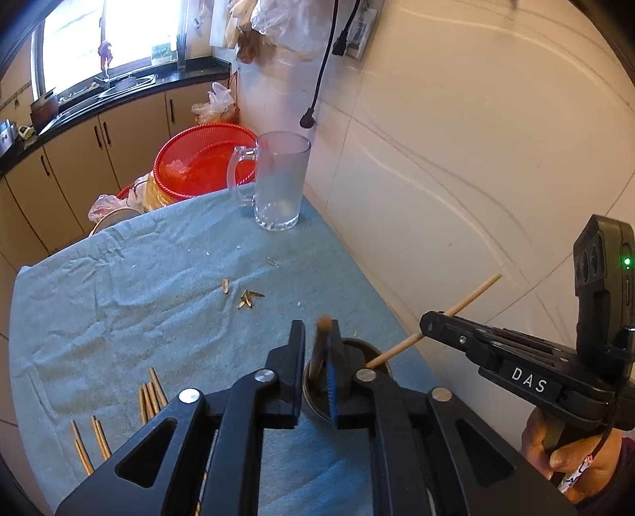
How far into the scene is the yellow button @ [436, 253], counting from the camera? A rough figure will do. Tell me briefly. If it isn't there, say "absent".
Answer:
absent
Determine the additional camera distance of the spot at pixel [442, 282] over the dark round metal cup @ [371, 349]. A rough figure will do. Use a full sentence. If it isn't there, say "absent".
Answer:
The spot at pixel [442, 282] is farther from the camera than the dark round metal cup @ [371, 349] by 176 mm.
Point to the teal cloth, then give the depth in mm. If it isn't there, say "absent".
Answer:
[158, 301], 293 mm
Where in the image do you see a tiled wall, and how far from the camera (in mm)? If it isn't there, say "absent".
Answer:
[476, 158], 261 mm
